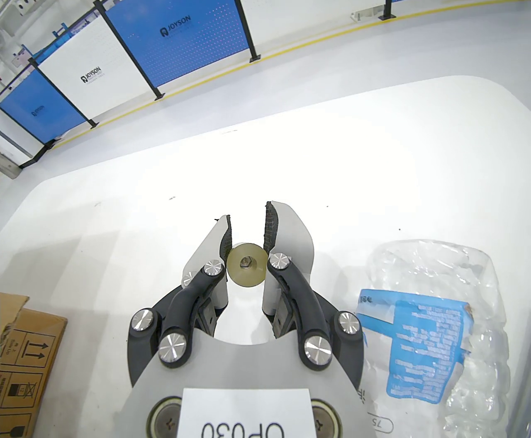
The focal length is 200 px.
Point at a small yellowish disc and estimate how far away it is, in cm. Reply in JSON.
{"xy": [245, 269], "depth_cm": 11.4}
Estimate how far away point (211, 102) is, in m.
1.994
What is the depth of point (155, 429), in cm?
4.4
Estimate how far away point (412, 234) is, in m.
0.153
